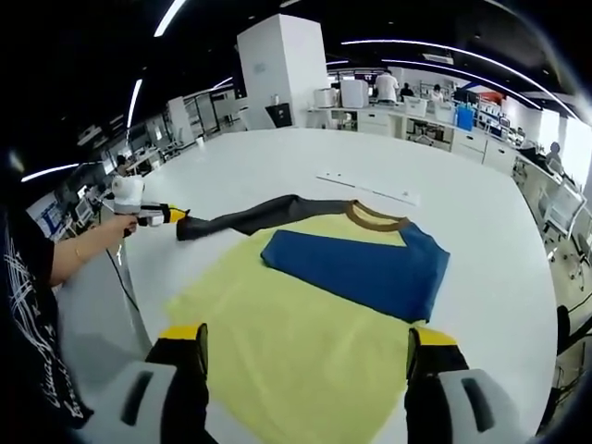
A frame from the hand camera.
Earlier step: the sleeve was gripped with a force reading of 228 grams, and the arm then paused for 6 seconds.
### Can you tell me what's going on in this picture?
A long-sleeved shirt lies on a big white table in an office, with gripper jaws in the foreground and a person at the left holding a yellow-tipped device near one sleeve.

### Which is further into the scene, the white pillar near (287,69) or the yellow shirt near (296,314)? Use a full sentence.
Of the white pillar near (287,69) and the yellow shirt near (296,314), the one with the larger depth is the white pillar.

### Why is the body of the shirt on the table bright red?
It isn't red; it's yellow-green.

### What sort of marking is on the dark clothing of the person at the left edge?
White line-like printed markings

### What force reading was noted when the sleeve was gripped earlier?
228 grams

